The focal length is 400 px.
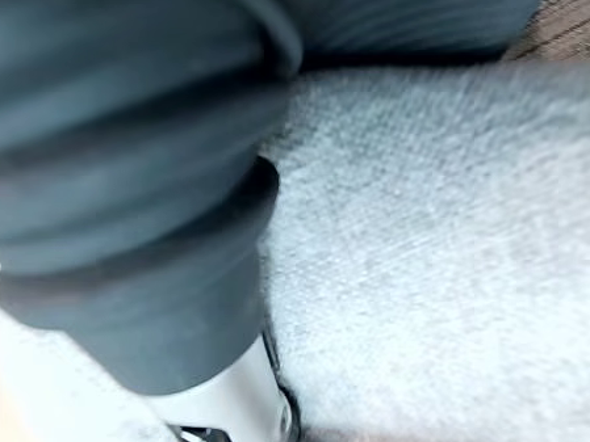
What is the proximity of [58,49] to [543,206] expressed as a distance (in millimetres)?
68

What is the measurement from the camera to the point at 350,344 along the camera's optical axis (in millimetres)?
75

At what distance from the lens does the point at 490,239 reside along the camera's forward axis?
6.6cm

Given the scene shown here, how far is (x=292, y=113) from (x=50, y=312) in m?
0.046

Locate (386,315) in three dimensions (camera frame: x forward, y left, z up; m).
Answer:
(0.070, -0.017, -0.017)

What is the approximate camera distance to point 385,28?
0.213 ft

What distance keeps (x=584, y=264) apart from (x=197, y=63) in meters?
0.063

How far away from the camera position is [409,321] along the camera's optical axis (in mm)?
70

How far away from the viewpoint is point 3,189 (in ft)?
0.132

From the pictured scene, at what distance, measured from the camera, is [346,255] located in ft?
0.228

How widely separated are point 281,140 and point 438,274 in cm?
3.5

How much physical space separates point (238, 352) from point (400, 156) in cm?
4.2

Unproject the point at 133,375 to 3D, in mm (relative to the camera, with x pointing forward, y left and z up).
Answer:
(58, 24, -24)

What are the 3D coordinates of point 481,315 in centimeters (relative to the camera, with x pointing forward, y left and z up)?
(6.7, -3.2, -1.6)

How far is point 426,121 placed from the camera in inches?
2.65

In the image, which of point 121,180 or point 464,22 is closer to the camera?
point 121,180

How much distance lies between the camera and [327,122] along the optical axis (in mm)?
68

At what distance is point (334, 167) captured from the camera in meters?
0.068

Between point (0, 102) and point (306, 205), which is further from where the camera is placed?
point (306, 205)

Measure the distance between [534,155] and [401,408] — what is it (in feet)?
0.171

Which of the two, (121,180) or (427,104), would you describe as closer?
(121,180)
